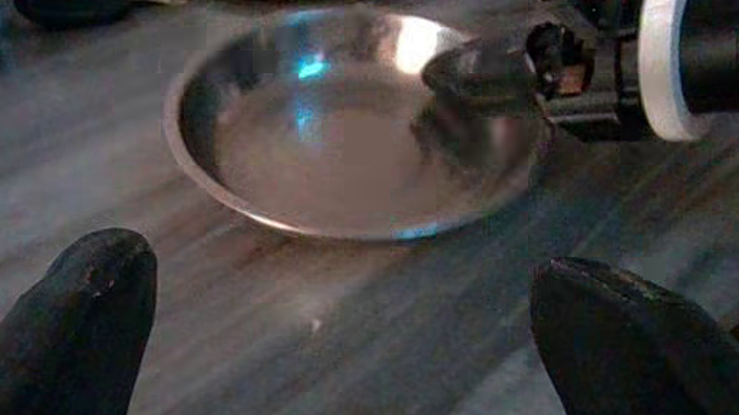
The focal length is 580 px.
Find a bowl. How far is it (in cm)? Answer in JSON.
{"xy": [306, 122], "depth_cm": 29.4}
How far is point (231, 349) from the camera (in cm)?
18.5
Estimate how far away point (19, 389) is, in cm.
6.0
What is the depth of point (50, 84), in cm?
42.7
